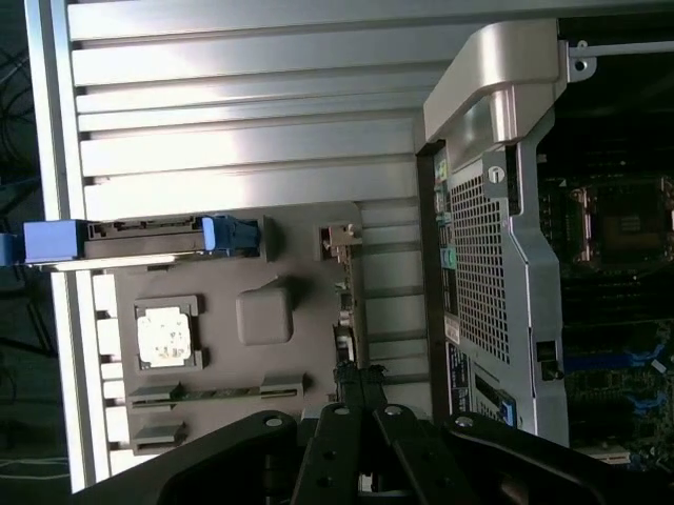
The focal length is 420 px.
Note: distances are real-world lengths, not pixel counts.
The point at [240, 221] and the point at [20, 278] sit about 1.23 metres from each other.
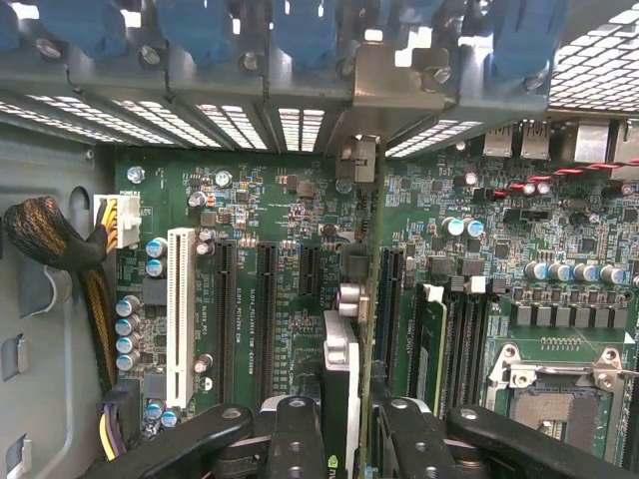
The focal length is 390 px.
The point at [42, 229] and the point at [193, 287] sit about 0.08 metres from each other.
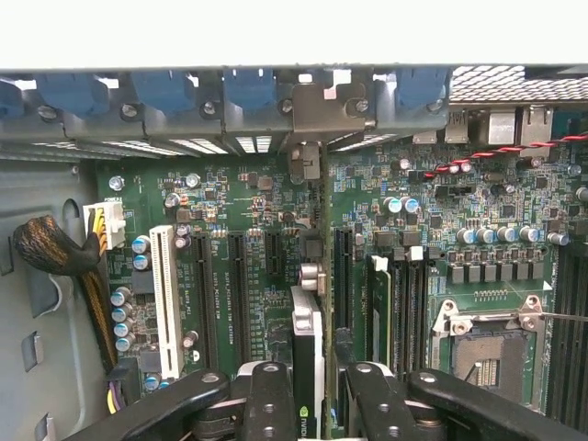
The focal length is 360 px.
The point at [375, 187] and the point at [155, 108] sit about 0.15 metres from each other.
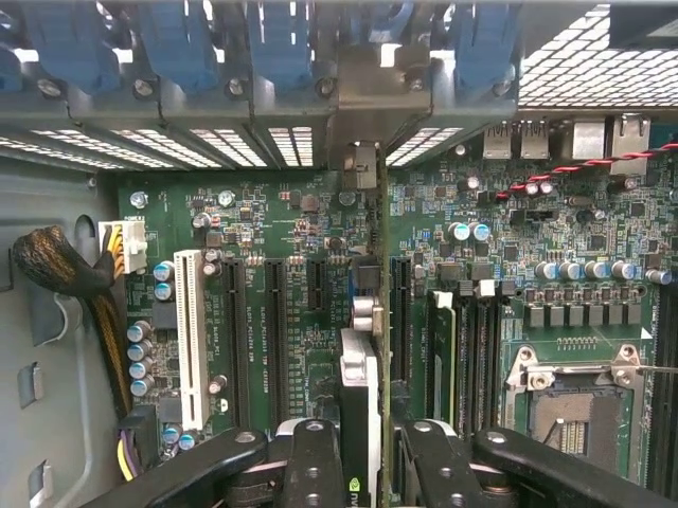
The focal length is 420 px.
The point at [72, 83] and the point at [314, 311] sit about 0.15 metres from each other.
